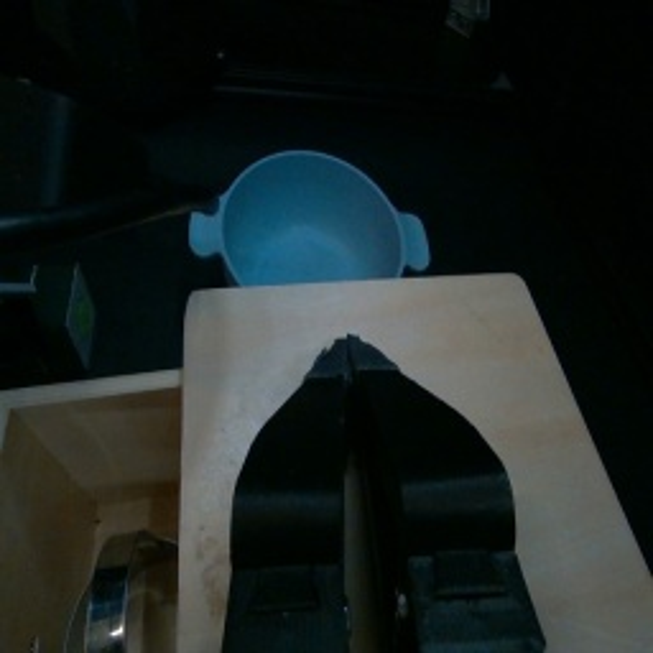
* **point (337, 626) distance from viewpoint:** 64 mm
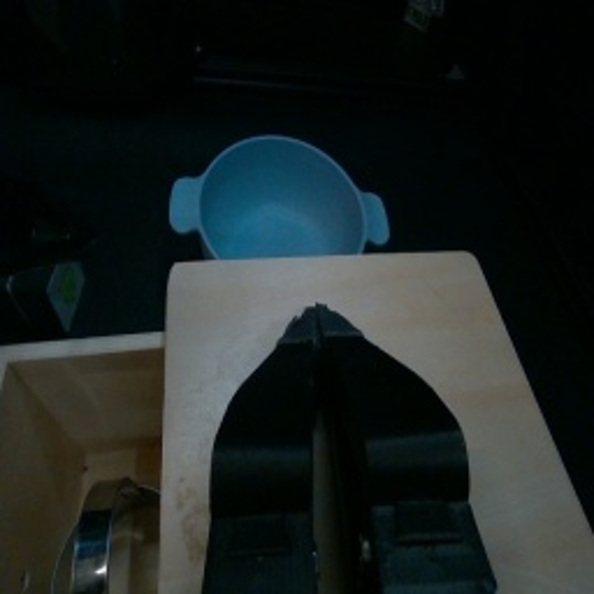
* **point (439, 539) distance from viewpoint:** 66 mm
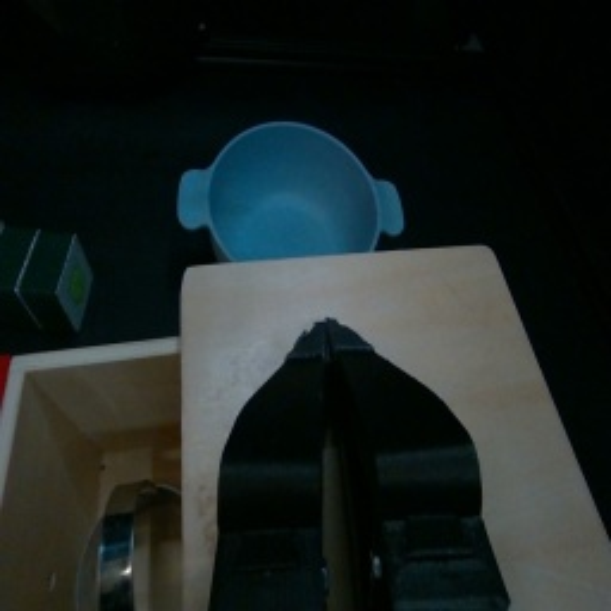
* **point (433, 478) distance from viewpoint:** 71 mm
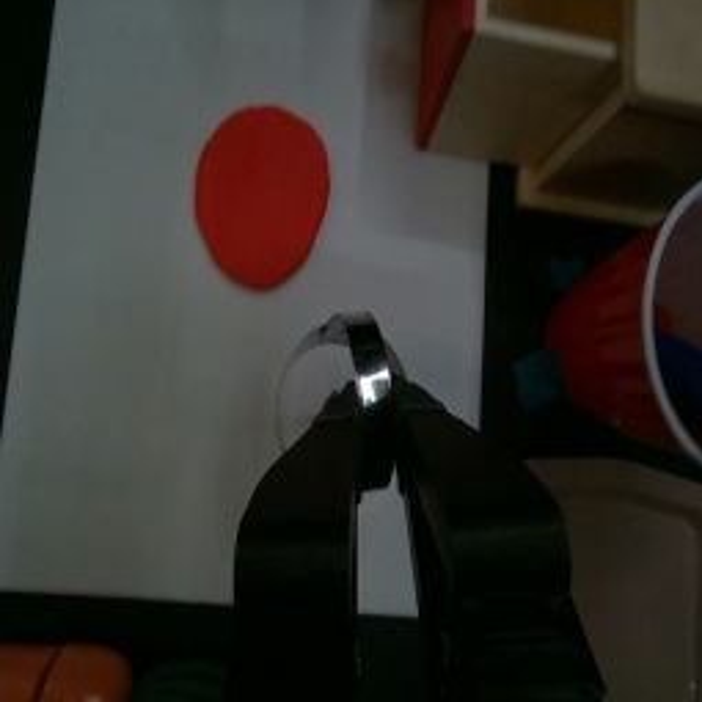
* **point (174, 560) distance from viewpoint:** 230 mm
